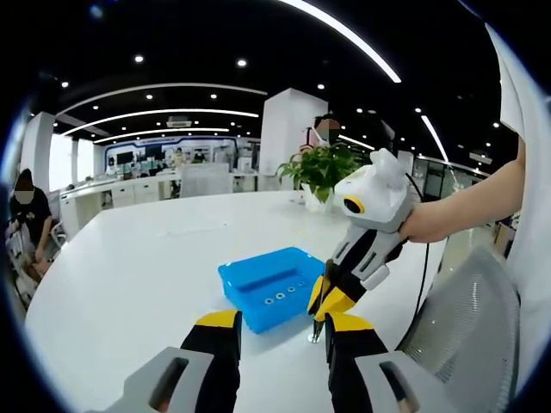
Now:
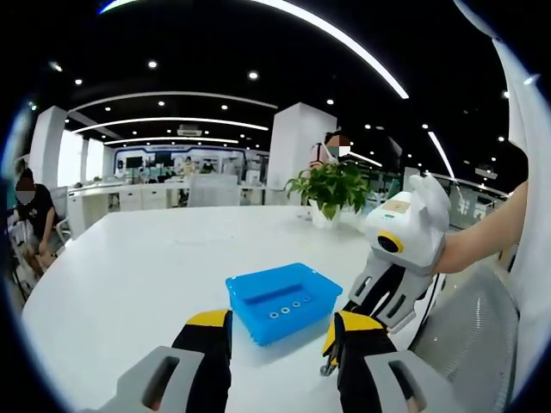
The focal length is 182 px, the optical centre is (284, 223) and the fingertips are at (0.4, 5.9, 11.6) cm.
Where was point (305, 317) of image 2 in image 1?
[300, 302]
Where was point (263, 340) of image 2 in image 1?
[259, 327]
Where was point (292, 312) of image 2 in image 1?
[287, 298]
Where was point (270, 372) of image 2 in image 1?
[269, 361]
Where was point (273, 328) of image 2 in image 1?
[268, 314]
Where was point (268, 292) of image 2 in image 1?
[262, 278]
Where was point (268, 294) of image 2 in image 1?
[262, 280]
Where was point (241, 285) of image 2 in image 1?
[234, 272]
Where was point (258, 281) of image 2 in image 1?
[252, 267]
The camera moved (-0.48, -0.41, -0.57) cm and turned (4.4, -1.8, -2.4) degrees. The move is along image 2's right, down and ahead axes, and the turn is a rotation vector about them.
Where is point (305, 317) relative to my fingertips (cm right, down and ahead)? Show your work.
Same point in image 1: (300, 302)
Lens distortion: small
Without the rotation = (300, 302) rotated by (-4.4, 1.8, 2.4) degrees = (303, 320)
Parallax in y = 320 - 317 = 3 px, too small to triangulate
Depth by eye ≈ 24.6 cm
Right of the camera ≈ 3.2 cm
Down from the camera ≈ 14.1 cm
Offset = (right, down, depth) - fingertips = (3.2, 14.1, 24.6) - (0.4, 5.9, 11.6) = (2.8, 8.2, 13.0) cm
Between the fingers? no
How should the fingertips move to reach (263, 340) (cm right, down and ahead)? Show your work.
Same point in image 1: (259, 327)
Lens distortion: too large to triangulate
Depth by eye ≈ 21.0 cm
Right of the camera ≈ -2.8 cm
Down from the camera ≈ 15.9 cm
Offset = (right, down, depth) - fingertips = (-2.8, 15.9, 21.0) - (0.4, 5.9, 11.6) = (-3.2, 10.0, 9.4) cm
Between the fingers? no
